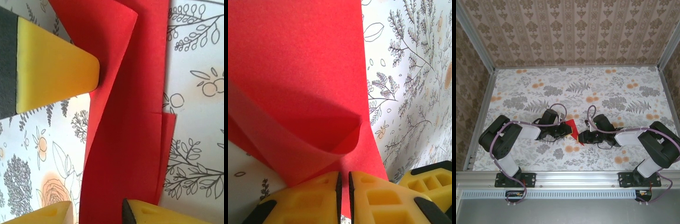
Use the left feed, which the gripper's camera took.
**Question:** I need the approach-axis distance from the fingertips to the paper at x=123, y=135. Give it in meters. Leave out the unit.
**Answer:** 0.021

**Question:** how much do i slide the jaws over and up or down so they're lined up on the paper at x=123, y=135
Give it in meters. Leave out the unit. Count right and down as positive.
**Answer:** +0.011, -0.023

